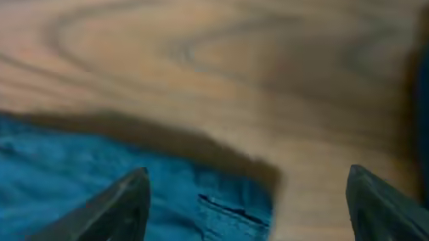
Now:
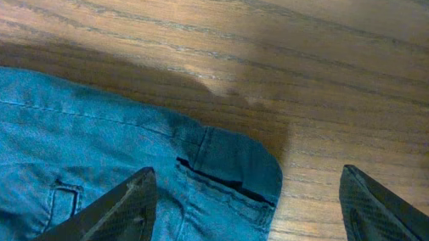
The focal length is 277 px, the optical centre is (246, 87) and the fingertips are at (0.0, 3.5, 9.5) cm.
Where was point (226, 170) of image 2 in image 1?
[234, 202]
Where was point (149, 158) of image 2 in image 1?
[179, 196]
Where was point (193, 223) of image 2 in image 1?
out of view
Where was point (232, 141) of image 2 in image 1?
[237, 181]
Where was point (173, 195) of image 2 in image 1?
[195, 223]
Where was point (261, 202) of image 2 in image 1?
[259, 223]
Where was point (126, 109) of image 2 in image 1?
[162, 161]
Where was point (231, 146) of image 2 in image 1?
[237, 185]
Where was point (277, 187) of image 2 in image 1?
[270, 213]
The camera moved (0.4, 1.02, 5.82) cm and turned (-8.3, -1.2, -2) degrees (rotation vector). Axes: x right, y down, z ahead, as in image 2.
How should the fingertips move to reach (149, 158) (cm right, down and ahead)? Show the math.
Match in image 1: (179, 196)
Lens distortion: small
Corrected for the turn = (179, 196) rotated by (8.3, 1.2, 2) degrees = (185, 149)
Disparity in x = 185 - 149 = 36 px
Pixels from centre = 185 - 246 = -61 px
Depth = (focal length * move right - pixels from centre * move ahead) / disparity = (277 * 0.4 - (-61) * 5.82) / 36 = (110.8 - (-355.02)) / 36 = 465.82 / 36 = 12.9 cm
Right of the camera = (x - centre x) * depth / focal length = (149 - 246) * 12.9 / 277 = -4.5 cm
Down from the camera = (y - centre y) * depth / focal length = (158 - 87) * 12.9 / 277 = 3.3 cm
Offset = (right, down, depth) - fingertips = (-4.5, 3.3, 12.9) - (0.0, 3.5, 9.5) = (-4.5, -0.2, 3.4) cm
Between the fingers? no
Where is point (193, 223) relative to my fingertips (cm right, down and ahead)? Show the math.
Match in image 1: out of view, so can't triangulate
Estimated depth: about 13.6 cm
Right of the camera = (x - centre x) * depth / focal length = (193 - 246) * 13.6 / 277 = -2.6 cm
Down from the camera = (y - centre y) * depth / focal length = (223 - 87) * 13.6 / 277 = 6.7 cm
Offset = (right, down, depth) - fingertips = (-2.6, 6.7, 13.6) - (0.0, 3.5, 9.5) = (-2.6, 3.2, 4.1) cm
Between the fingers? no
